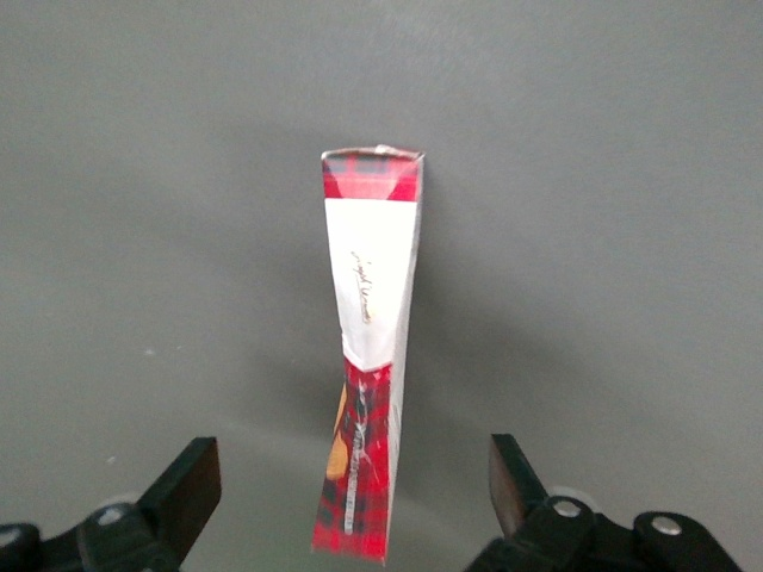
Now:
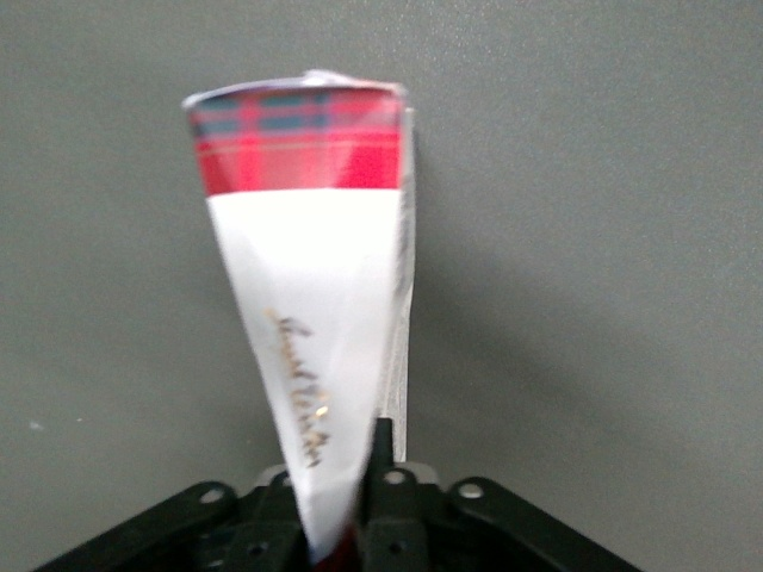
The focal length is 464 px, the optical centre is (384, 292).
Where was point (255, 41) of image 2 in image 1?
[299, 98]
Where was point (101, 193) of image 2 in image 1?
[198, 195]
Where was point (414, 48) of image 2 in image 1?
[399, 103]
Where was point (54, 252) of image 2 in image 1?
[165, 233]
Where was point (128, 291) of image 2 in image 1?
[213, 259]
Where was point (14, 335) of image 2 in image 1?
[136, 290]
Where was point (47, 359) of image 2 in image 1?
[157, 306]
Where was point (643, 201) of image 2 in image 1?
[546, 199]
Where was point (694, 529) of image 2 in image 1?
[591, 418]
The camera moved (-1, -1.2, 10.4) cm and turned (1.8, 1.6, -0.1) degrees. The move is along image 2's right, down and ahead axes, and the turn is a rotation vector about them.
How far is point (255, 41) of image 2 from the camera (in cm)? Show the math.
Same point in image 1: (299, 98)
Lens distortion: small
With the camera's turn undone = (299, 98) rotated by (-1.8, -1.6, 0.1) degrees = (287, 114)
Parallax in y = 114 - 41 = 73 px
Pixels from centre = 114 - 292 = -178 px
Depth = (focal length * move down - pixels from centre * move ahead) / parallax = (464 * (-1.2) - (-178) * 10.4) / 73 = (-556.8 - (-1851.2)) / 73 = 1294.4 / 73 = 17.7 cm
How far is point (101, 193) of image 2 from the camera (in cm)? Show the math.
Same point in image 1: (198, 195)
Lens distortion: small
With the camera's turn undone = (198, 195) rotated by (-1.8, -1.6, 0.1) degrees = (184, 209)
Parallax in x = 184 - 101 = 83 px
Pixels from centre = 184 - 384 = -200 px
Depth = (focal length * move right - pixels from centre * move ahead) / parallax = (464 * (-1) - (-200) * 10.4) / 83 = (-464 - (-2080)) / 83 = 1616 / 83 = 19.5 cm
